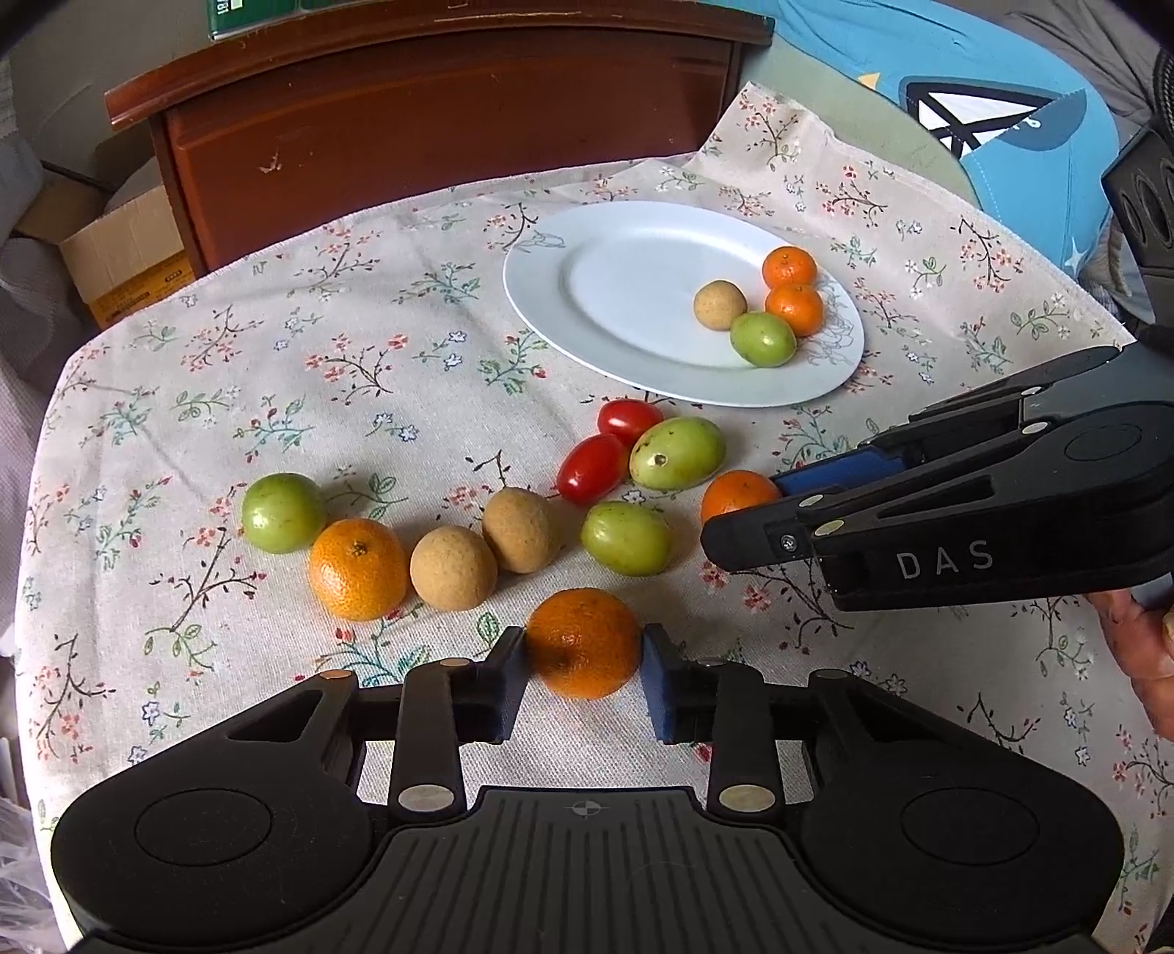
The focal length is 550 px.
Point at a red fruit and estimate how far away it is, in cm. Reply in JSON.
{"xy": [593, 468], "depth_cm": 20.0}
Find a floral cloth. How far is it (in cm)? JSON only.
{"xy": [365, 356], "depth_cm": 25.0}
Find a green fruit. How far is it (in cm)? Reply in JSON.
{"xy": [283, 511], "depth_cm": 16.9}
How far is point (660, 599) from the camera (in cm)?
18.4
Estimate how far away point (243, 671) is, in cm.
15.5
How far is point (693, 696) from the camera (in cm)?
10.6
